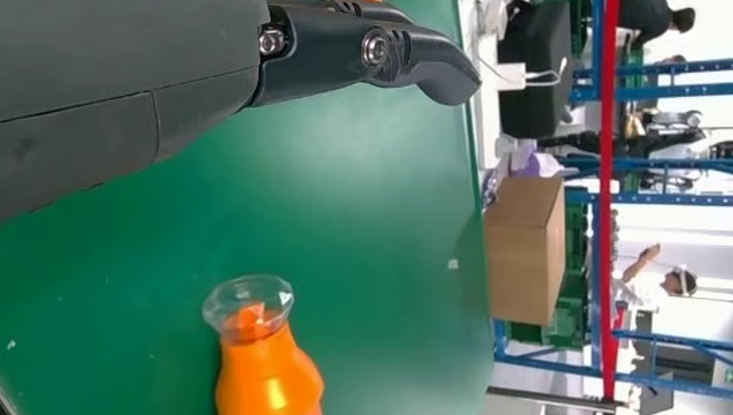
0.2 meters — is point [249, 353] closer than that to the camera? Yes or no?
no
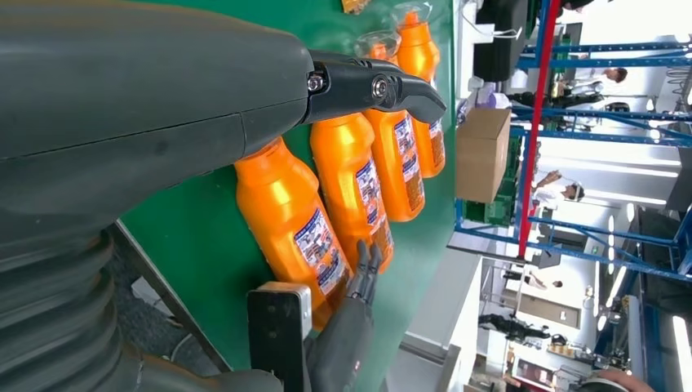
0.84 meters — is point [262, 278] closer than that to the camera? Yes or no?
yes
